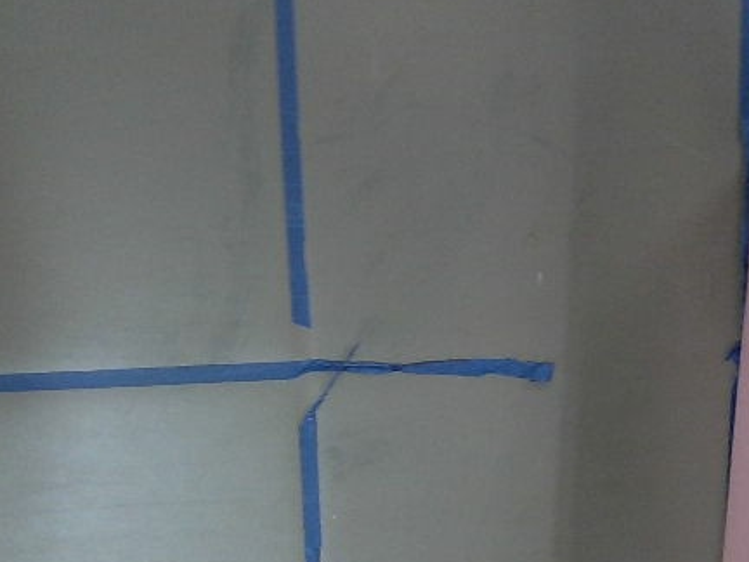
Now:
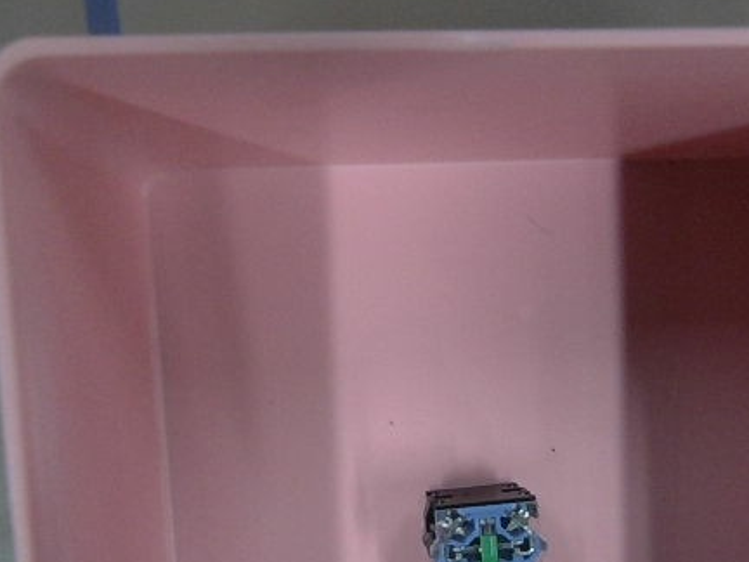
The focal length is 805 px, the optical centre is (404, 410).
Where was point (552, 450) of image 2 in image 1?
out of view
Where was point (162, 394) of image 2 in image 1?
out of view
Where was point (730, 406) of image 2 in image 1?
out of view
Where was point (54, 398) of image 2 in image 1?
out of view
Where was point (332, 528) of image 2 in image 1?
out of view
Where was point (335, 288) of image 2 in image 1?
out of view
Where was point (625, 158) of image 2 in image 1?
out of view
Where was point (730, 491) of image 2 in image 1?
out of view
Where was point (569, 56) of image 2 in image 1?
out of view
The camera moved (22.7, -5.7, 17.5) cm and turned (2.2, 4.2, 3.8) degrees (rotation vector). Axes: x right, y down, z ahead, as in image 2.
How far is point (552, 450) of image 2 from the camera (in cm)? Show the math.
Same point in image 1: out of view, so can't triangulate
Estimated depth: about 27.7 cm
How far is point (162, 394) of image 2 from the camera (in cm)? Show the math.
Same point in image 1: out of view, so can't triangulate
Estimated depth: about 26.2 cm
